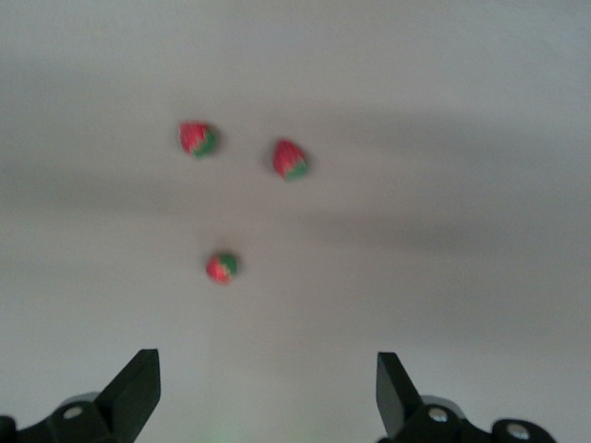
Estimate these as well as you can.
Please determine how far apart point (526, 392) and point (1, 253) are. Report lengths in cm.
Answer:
About 69.9 centimeters
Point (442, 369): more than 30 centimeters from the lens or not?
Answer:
Yes
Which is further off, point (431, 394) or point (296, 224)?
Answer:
Point (431, 394)
